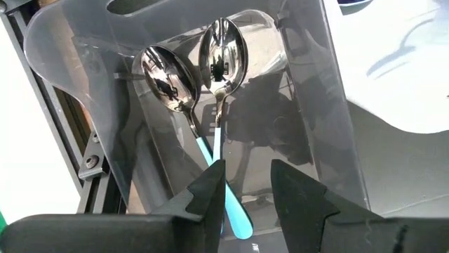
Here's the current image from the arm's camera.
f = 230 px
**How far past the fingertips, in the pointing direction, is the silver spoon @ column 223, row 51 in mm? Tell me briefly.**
Approximately 68 mm.

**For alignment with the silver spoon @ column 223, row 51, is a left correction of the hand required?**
yep

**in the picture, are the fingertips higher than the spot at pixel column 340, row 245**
Yep.

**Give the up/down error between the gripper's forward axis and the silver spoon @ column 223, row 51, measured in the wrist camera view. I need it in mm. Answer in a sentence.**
It's 52 mm up.

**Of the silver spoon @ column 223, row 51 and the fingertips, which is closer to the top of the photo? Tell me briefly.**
The silver spoon @ column 223, row 51 is closer to the top edge than the fingertips.

